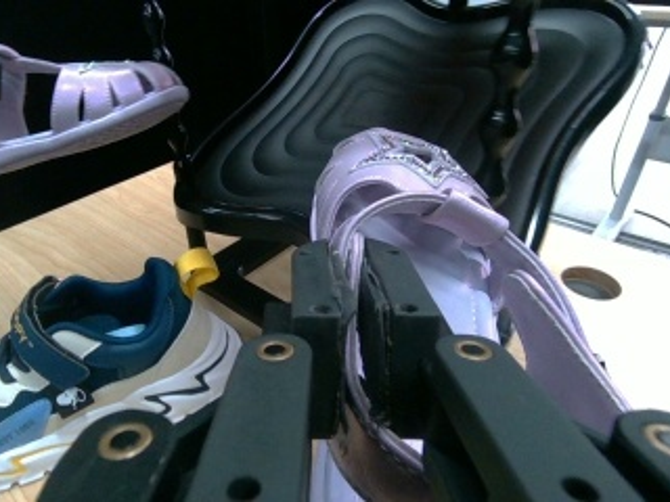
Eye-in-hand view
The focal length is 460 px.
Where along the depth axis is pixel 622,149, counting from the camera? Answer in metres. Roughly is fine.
1.74 metres
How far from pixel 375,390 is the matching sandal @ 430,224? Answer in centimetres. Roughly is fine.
7 centimetres
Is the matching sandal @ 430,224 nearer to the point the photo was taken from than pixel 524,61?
yep
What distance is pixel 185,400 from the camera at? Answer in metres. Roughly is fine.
0.30 metres
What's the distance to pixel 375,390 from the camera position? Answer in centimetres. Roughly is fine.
9 centimetres
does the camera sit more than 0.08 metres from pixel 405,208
yep
